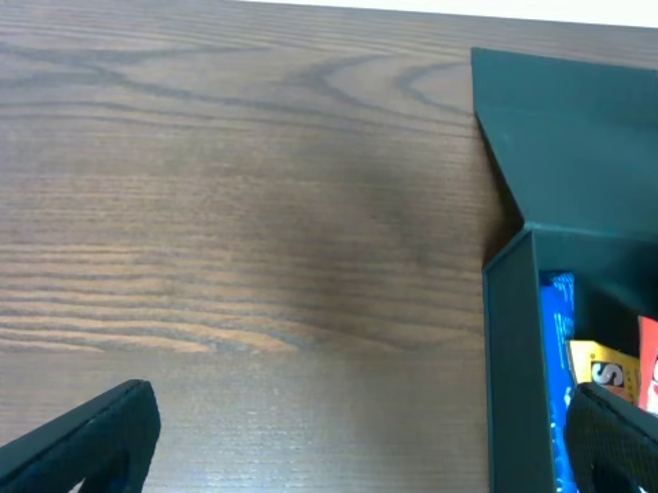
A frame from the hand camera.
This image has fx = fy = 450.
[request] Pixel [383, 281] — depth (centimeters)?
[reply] 34.5 cm.
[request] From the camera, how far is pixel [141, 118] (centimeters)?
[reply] 39.7 cm.
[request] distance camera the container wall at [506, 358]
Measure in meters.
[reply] 0.292 m.
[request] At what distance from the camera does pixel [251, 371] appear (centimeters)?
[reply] 31.7 cm.
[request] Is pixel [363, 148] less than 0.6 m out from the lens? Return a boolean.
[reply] True
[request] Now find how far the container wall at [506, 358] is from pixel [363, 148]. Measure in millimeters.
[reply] 210 mm.
